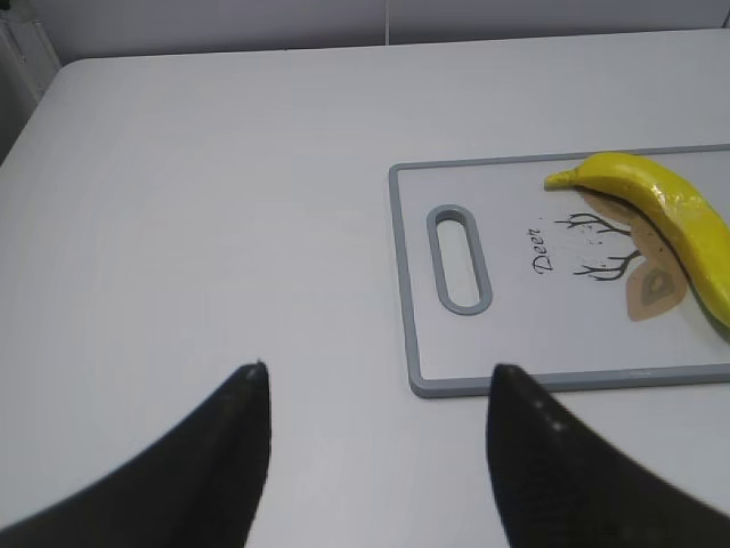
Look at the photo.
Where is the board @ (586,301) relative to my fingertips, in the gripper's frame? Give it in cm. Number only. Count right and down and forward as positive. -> (15.6, 10.1, 27.3)
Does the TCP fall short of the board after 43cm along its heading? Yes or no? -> no
